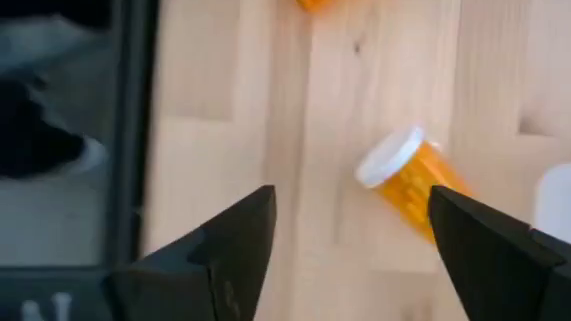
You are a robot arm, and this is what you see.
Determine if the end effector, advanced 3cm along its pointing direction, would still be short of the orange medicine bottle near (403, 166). yes
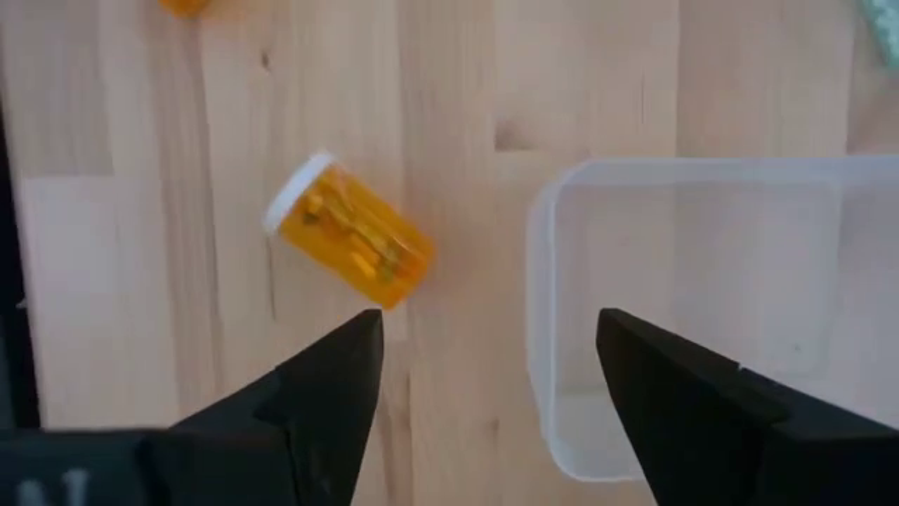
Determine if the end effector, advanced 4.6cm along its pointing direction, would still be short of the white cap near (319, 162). yes
